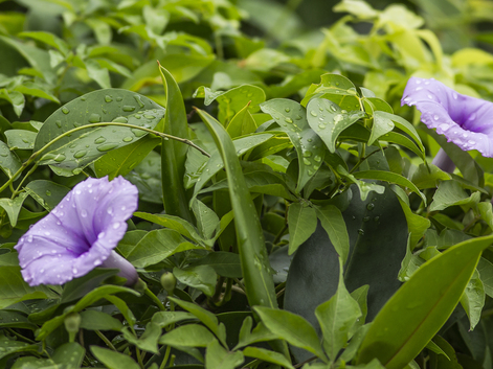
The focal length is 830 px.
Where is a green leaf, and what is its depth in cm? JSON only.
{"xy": [244, 222], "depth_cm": 32.1}
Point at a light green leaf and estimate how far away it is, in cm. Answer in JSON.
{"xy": [421, 306], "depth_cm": 30.8}
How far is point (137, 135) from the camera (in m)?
0.355
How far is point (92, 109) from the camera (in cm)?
37.6
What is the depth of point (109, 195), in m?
0.322
